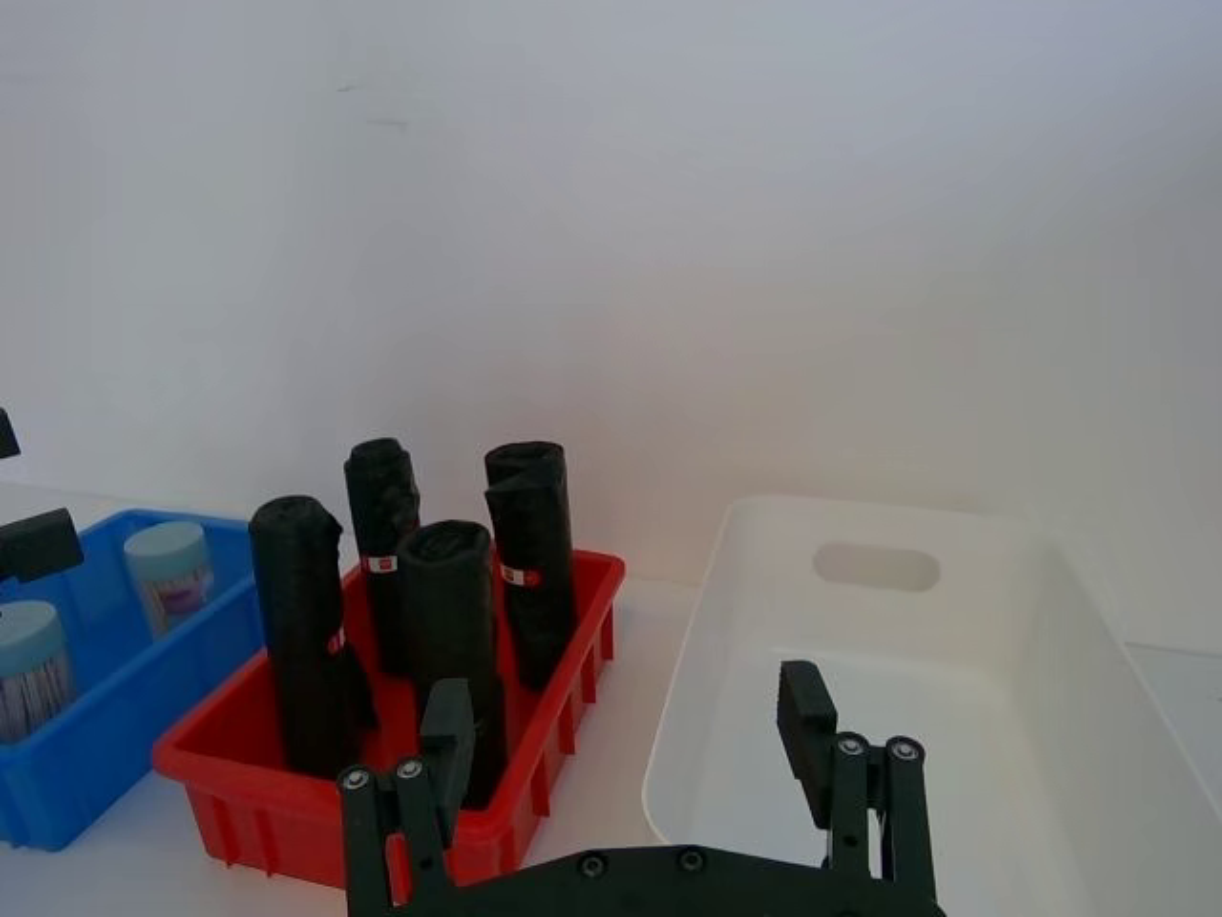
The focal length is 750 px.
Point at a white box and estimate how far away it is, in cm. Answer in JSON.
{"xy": [951, 631], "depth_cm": 48.3}
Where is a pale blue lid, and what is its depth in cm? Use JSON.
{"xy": [31, 631], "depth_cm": 42.5}
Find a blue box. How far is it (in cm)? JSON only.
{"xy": [138, 682], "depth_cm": 41.1}
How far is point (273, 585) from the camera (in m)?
0.367
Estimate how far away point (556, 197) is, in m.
0.530
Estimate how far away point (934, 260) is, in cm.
47.5
